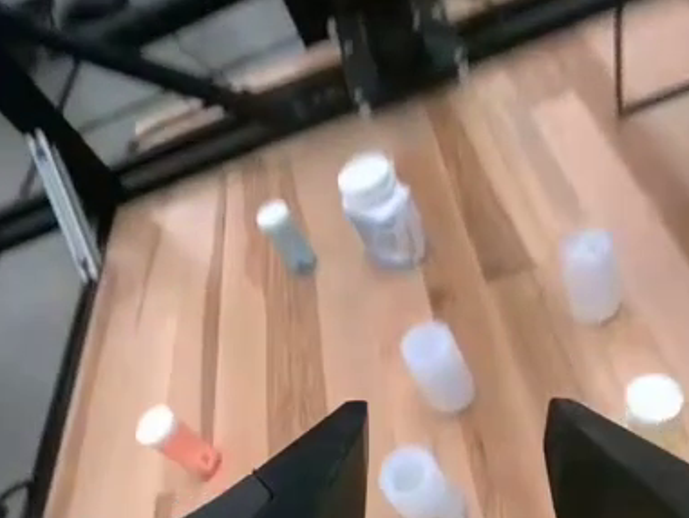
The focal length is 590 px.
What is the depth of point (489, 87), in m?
0.58
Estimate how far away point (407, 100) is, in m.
0.61
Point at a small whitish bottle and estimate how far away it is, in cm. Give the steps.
Pixel: (382, 212)
Edge pixels: (352, 160), (415, 266)
Size in the image = √((415 − 352)² + (266 − 160)²) = 123 px
Physical size ≈ 9.4 cm
Distance from the camera = focal length × physical size ÷ size in the image = 590 × 9.4 ÷ 123 = 45.1 cm
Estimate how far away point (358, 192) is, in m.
0.42
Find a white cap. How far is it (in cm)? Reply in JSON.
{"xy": [156, 422], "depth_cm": 37.0}
